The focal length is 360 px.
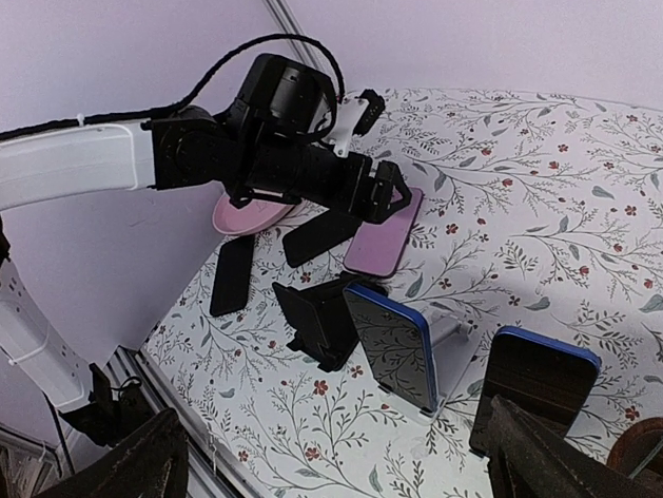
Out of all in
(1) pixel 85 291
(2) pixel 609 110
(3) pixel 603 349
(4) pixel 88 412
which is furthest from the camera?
(1) pixel 85 291

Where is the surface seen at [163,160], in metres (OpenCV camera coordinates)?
(-0.133, -0.070, 0.258)

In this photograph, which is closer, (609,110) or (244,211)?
(609,110)

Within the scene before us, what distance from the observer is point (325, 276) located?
0.483m

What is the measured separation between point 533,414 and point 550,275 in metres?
0.191

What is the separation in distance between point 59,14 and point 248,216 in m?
0.505

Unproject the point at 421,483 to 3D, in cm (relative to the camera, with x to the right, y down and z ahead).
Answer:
(8.3, 21.7, 27.7)

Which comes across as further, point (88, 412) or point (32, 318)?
point (88, 412)

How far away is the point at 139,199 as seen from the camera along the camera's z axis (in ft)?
1.920

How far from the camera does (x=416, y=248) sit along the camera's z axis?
444 mm

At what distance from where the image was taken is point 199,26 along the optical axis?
0.565 meters

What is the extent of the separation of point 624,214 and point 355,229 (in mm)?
362

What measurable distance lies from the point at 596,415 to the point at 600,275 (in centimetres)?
14.7

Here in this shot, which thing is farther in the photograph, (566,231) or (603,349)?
(566,231)

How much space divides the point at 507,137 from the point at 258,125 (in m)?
0.384

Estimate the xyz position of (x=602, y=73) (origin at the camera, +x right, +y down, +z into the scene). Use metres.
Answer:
(0.423, -0.273, 0.402)

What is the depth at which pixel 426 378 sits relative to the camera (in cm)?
25.7

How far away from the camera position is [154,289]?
0.647 m

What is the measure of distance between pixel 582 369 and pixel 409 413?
19.9 centimetres

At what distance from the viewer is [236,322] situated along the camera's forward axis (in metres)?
0.507

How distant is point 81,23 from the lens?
0.411 m

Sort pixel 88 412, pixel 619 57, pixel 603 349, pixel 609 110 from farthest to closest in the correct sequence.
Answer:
1. pixel 609 110
2. pixel 619 57
3. pixel 88 412
4. pixel 603 349

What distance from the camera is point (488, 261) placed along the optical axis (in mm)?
386
